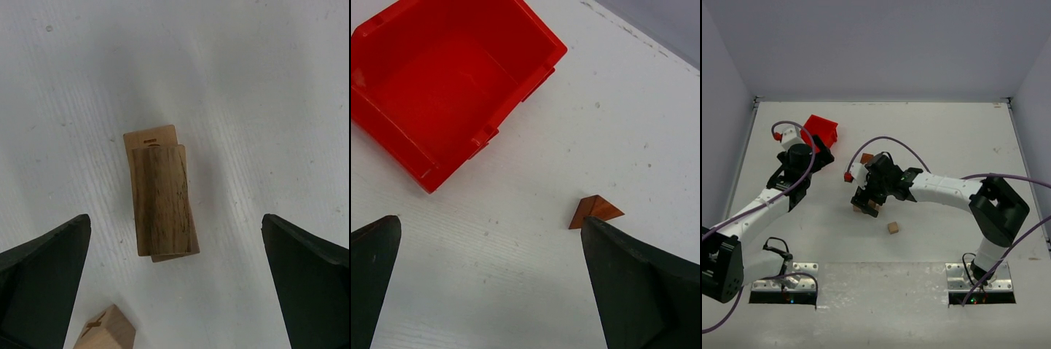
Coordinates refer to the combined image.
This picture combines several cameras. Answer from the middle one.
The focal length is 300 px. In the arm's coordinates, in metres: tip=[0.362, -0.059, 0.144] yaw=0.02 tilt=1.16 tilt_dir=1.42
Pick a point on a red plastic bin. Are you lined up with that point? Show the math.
Red plastic bin: at (446, 77)
Spot straight below the gripper: (437, 255)
Gap right in the image ~ -0.004 m
Gap up in the image ~ 0.179 m
Image right, in the arm's axes = (cos(yaw), sin(yaw)) = (cos(0.02), sin(0.02)) = (1.000, 0.020)
Image up, in the arm's axes = (-sin(yaw), cos(yaw)) = (-0.020, 1.000)
Move = gap right * image right + gap up * image up = -0.004 * (1.000, 0.020) + 0.179 * (-0.020, 1.000) = (-0.008, 0.179) m
Target = tip + move = (0.362, -0.059) + (-0.008, 0.179) = (0.354, 0.120) m
Length of the move = sqrt((-0.008)**2 + 0.179**2) = 0.179 m
Lined up (within 0.02 m)? 0.179 >= 0.02, so no
